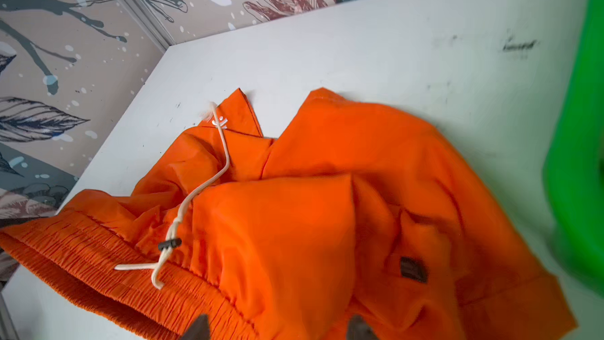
If the image centre were the origin and the x-axis pointed left, would the white drawstring's x value be negative or positive?
Answer:
positive
From the camera's perspective, if the gripper moves sideways to knock the white drawstring aside, is the gripper side farthest from the white drawstring its right or left?
Answer:
right
